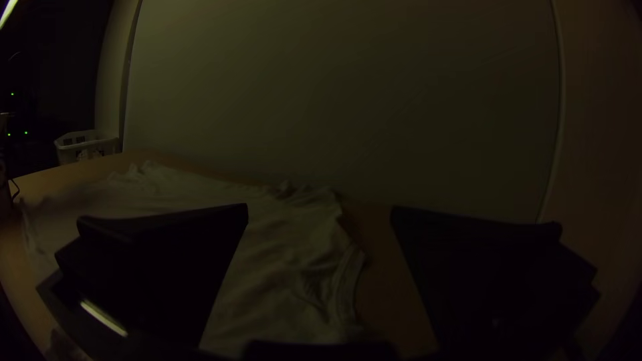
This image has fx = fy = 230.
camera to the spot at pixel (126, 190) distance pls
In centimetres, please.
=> about 38.3 cm
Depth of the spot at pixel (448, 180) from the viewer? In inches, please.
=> about 20.3 in
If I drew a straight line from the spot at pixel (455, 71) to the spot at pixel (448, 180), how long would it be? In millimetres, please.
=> about 272 mm
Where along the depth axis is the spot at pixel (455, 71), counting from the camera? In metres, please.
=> about 0.463 m
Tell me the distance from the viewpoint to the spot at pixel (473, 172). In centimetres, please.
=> about 49.2 cm
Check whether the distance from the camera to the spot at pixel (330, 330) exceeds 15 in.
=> no
